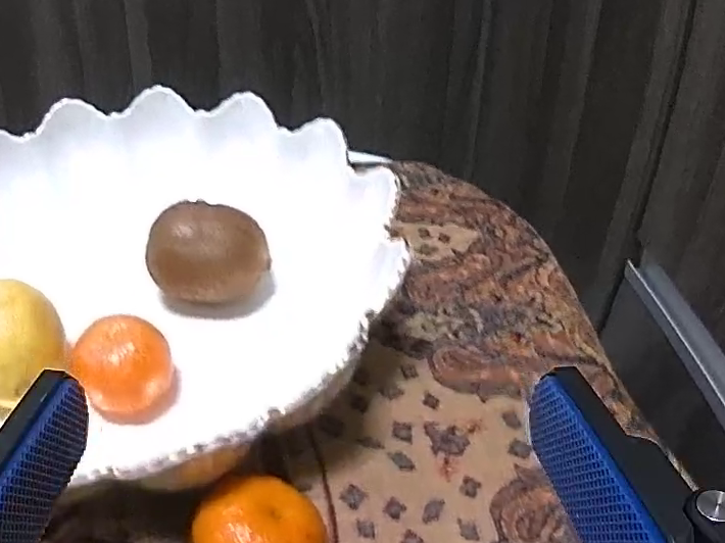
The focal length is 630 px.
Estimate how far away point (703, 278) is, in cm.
37.3
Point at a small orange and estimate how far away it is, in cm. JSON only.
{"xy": [255, 532], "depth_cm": 18.9}
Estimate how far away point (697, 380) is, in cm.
36.9
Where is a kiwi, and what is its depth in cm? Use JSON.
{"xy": [204, 251], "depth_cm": 30.4}
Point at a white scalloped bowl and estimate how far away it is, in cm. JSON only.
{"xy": [56, 209], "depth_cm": 38.2}
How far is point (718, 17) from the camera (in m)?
0.33
